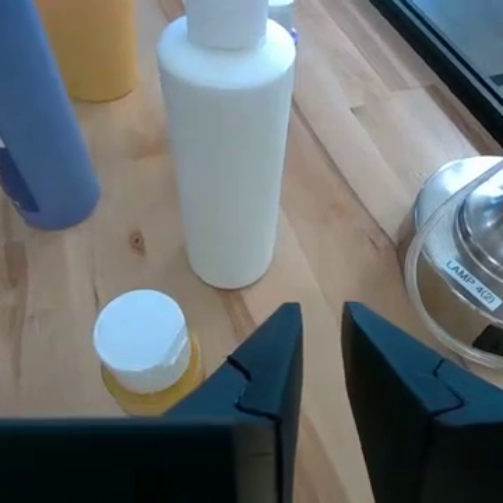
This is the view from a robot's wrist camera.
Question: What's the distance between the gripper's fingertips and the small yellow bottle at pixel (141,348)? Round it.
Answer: ~6 cm

